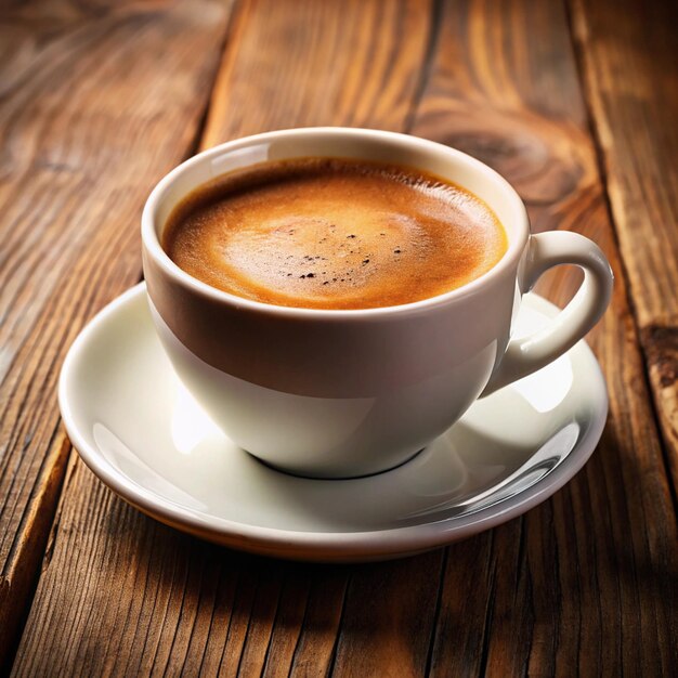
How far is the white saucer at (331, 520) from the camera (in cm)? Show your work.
Edge pixels: (58, 376), (600, 441)
Physical span: about 13.0 cm
Span in pixels = sqrt((600 - 58)^2 + (441 - 376)^2) = 546 px
Focal length: about 1430 px
Distance = focal length * physical span / span in pixels = 1430 * 13.0 / 546 = 34.0 cm
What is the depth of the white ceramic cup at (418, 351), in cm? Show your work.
Edge pixels: (144, 278), (614, 278)
Physical span: about 10.7 cm
Span in pixels = 614 - 144 = 470 px
Distance = focal length * physical span / span in pixels = 1430 * 10.7 / 470 = 32.6 cm
